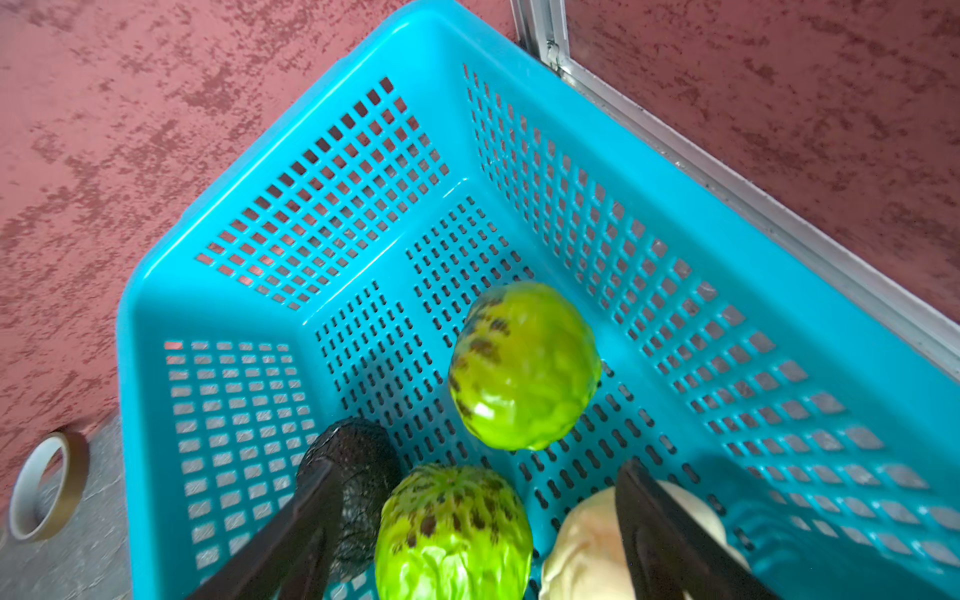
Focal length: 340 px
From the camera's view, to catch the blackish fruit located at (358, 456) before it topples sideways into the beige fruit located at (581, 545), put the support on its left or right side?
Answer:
right
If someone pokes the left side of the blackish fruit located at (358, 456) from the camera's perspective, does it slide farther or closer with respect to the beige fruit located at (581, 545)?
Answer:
closer
